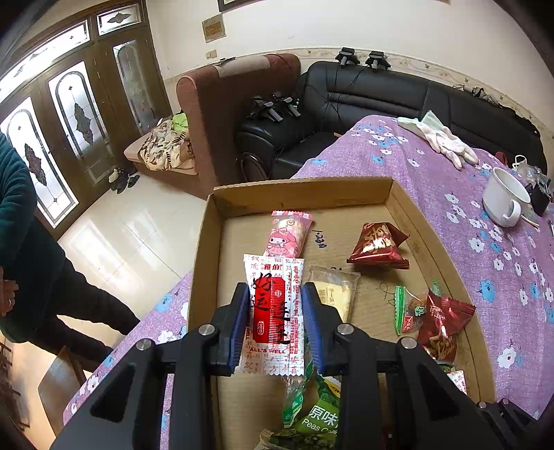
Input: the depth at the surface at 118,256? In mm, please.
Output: 1351 mm
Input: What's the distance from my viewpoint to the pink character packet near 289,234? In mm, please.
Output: 187 mm
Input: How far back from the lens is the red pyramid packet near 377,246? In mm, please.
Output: 165 mm
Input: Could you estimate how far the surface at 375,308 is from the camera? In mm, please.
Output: 153 mm
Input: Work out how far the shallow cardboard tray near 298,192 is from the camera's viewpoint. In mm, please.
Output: 220 mm
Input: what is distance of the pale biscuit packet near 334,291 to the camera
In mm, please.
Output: 155 mm
